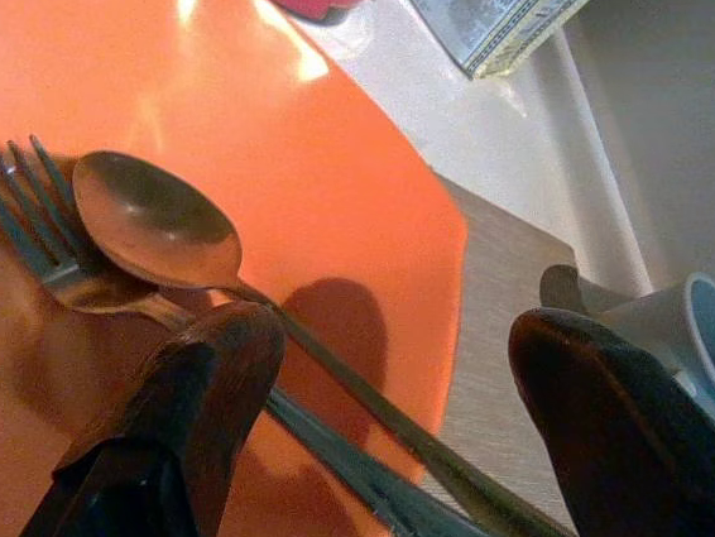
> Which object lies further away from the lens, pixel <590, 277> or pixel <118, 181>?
pixel <590, 277>
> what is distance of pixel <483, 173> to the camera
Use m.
0.337
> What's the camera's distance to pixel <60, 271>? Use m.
0.118
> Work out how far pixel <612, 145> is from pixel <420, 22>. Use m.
0.175
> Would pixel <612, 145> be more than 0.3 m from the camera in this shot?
yes
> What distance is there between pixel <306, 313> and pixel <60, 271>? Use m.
0.070
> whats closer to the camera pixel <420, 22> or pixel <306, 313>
pixel <306, 313>
